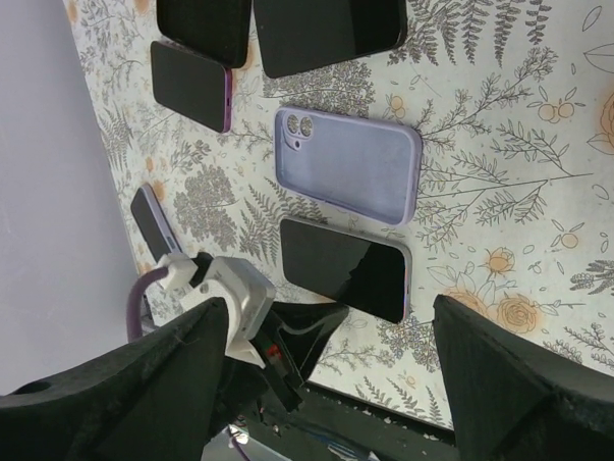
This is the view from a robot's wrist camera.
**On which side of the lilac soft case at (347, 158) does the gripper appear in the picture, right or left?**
left

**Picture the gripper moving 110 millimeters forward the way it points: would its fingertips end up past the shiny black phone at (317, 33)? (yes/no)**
no

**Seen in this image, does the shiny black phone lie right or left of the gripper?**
left

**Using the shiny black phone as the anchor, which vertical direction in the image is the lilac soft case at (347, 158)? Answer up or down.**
down

